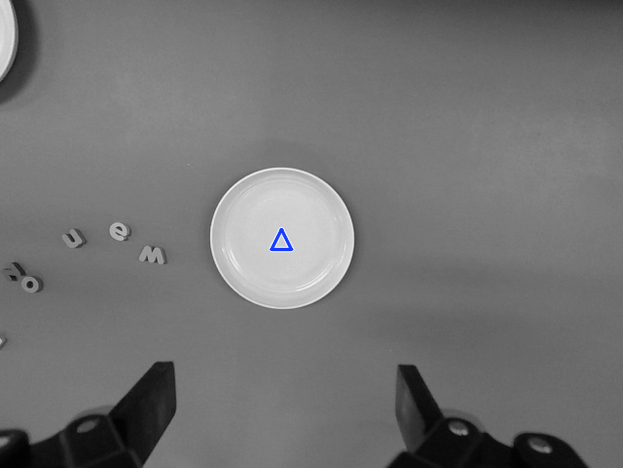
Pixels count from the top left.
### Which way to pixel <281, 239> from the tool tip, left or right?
Left.

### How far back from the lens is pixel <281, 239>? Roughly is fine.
Approx. 541 mm.

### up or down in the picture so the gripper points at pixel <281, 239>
Up.

